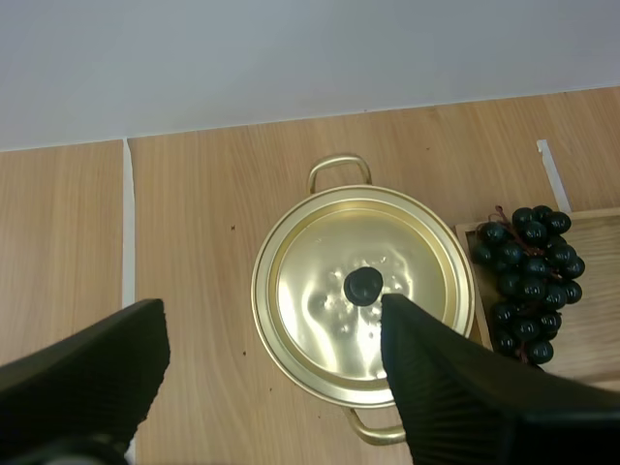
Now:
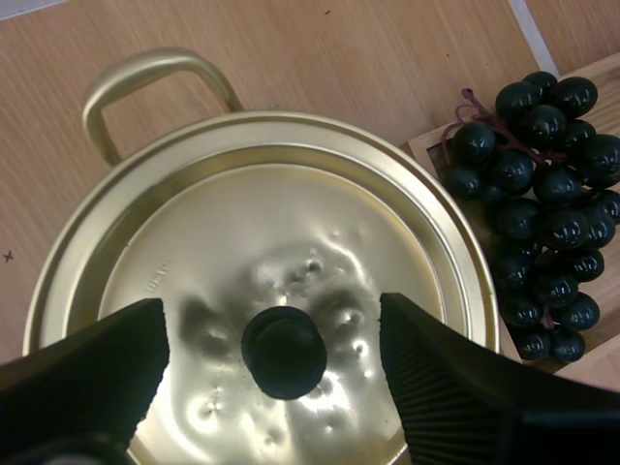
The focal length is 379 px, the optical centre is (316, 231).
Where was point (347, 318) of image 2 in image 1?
[396, 286]
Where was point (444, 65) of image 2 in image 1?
[492, 191]
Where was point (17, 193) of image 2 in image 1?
[247, 200]
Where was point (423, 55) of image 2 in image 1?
[480, 183]
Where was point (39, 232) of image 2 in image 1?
[250, 220]
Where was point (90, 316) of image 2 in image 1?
[282, 252]
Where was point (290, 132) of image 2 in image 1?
[390, 199]
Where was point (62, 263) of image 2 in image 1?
[281, 226]
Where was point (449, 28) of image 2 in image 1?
[501, 171]
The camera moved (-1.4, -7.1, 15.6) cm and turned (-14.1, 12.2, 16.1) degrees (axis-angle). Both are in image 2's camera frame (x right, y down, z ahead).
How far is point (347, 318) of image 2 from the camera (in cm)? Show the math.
Same point in image 1: (396, 286)
Lens distortion: small
With the camera's turn undone = (396, 286) rotated by (14.1, -12.2, -16.1) degrees = (314, 180)
Parallax in y = 180 − 318 = -138 px
Pixels from centre = 180 − 231 = -51 px
Depth = (focal length × move down − pixels from centre × move ahead) / parallax = (379 × (-7.1) − (-51) × 15.6) / (-138) = (-2690.9 − (-795.6)) / (-138) = -1895.3 / (-138) = 13.7 cm
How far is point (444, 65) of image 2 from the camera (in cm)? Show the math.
Same point in image 1: (492, 191)
Lens distortion: small
With the camera's turn undone = (492, 191) rotated by (14.1, -12.2, -16.1) degrees = (380, 62)
Parallax in x = 380 − 444 = -64 px
Pixels from centre = 380 − 316 = 64 px
Depth = (focal length × move right − pixels from centre × move ahead) / parallax = (379 × (-1.4) − 64 × 15.6) / (-64) = (-530.6 − 998.4) / (-64) = -1529 / (-64) = 23.9 cm
